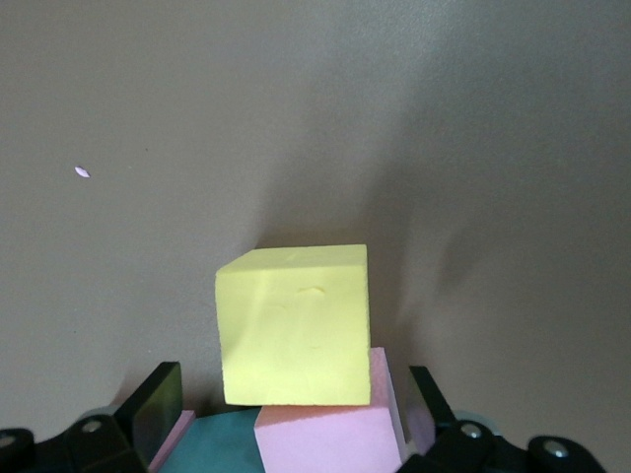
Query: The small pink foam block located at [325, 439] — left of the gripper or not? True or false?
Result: False.
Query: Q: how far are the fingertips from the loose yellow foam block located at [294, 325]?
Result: 0.029 meters.
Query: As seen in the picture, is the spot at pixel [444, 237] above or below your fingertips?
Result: Above.
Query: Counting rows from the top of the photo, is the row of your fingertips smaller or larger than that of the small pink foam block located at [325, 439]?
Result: Smaller.
